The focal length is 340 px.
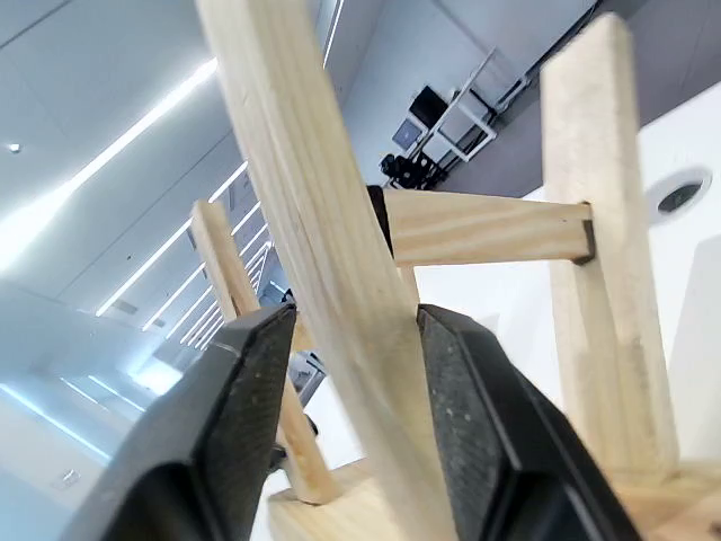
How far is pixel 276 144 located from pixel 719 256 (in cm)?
27.4

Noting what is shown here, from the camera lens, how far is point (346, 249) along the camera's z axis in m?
0.10

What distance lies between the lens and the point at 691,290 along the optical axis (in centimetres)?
21.2

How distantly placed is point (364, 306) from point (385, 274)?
0.01m

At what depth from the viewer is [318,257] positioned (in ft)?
0.34

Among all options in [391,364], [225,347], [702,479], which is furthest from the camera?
[702,479]

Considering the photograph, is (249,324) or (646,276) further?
(646,276)

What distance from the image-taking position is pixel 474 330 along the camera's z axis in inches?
2.92

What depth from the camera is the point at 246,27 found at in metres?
0.10

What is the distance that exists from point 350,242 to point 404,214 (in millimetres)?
30

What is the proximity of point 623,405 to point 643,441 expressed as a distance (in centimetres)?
1.4

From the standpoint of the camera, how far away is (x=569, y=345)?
156 millimetres

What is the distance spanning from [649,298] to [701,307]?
9.5 centimetres

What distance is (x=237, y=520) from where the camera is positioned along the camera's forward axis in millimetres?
63

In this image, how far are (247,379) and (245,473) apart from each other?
0.02m

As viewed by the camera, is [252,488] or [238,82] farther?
[238,82]

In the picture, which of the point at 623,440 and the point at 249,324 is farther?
the point at 623,440

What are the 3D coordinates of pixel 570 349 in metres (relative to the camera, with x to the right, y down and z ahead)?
(0.096, 0.027, 0.155)

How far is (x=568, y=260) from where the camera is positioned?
161 mm

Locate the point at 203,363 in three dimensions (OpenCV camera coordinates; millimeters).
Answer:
(-30, 14, 66)

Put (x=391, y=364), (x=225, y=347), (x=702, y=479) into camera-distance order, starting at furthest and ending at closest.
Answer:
(x=702, y=479), (x=391, y=364), (x=225, y=347)

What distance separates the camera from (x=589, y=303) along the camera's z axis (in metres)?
0.15

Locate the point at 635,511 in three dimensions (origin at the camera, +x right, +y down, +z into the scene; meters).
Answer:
(0.098, 0.078, 0.119)
